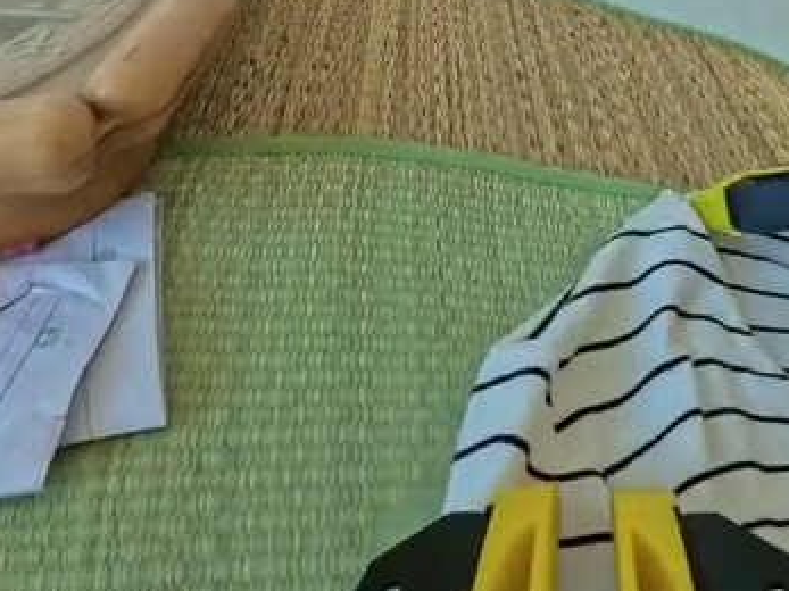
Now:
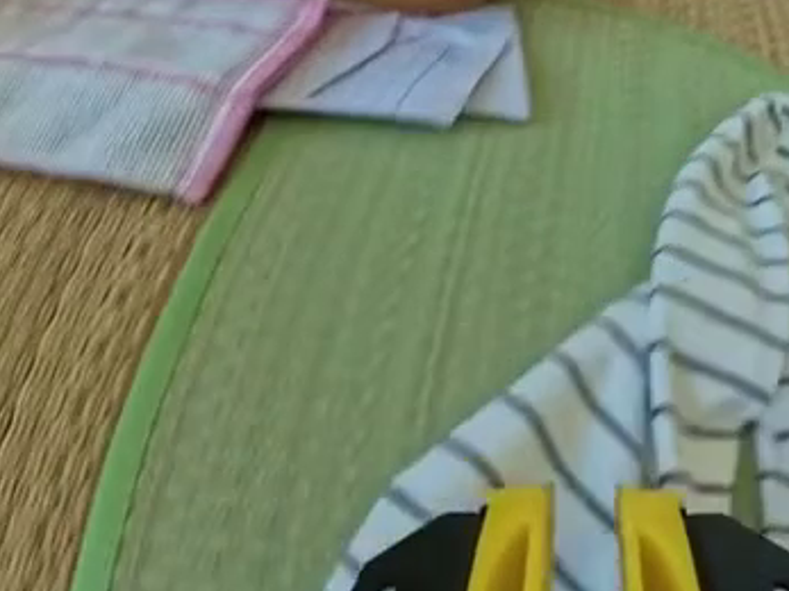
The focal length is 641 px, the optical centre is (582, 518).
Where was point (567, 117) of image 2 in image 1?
[235, 387]
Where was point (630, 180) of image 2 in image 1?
[341, 484]
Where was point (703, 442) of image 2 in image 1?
out of view
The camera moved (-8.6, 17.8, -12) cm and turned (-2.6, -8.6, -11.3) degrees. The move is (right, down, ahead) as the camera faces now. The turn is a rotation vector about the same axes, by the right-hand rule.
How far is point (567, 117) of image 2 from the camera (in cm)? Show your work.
Same point in image 1: (235, 387)
Lens distortion: too large to triangulate
Estimated depth ≈ 38.4 cm
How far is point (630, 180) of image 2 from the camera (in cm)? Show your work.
Same point in image 1: (341, 484)
Lens distortion: too large to triangulate
Estimated depth ≈ 38.3 cm
